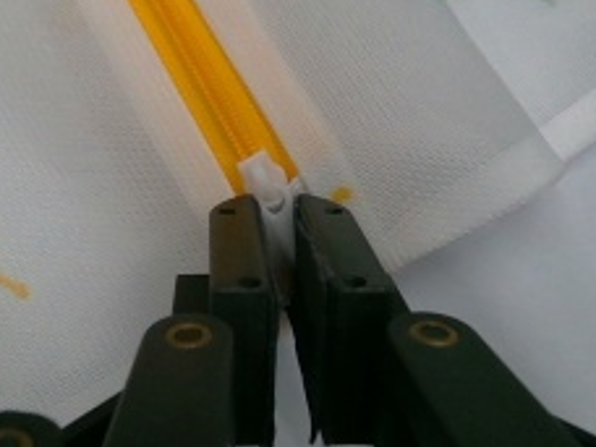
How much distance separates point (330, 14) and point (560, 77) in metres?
0.07

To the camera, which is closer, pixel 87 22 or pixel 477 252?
pixel 87 22

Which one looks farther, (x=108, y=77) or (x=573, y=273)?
(x=573, y=273)

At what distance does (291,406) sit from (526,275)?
0.232ft

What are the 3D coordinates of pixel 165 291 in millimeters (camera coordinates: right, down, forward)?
(-24, 12, 101)

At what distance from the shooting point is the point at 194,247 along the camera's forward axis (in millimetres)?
105

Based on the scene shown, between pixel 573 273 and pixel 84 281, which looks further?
pixel 573 273

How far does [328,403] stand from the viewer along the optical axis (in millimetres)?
79

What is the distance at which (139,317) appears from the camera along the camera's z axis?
98 millimetres

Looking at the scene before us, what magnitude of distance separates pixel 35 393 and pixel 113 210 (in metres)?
0.03

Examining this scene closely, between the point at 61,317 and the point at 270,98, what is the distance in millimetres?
57

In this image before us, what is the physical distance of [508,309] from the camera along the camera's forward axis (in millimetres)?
141

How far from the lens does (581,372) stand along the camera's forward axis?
14.3cm

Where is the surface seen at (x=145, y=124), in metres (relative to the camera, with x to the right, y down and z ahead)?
(-0.030, -0.019, 0.107)

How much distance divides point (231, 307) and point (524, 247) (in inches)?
3.69

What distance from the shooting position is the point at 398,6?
12.2 centimetres

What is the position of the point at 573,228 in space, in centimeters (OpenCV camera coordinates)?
(6.6, 0.1, 14.7)

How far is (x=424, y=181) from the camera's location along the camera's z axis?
0.11 meters

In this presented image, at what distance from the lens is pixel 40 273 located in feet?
0.31

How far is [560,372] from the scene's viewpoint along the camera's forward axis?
14.2 cm

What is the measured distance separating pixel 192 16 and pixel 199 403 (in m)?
0.08
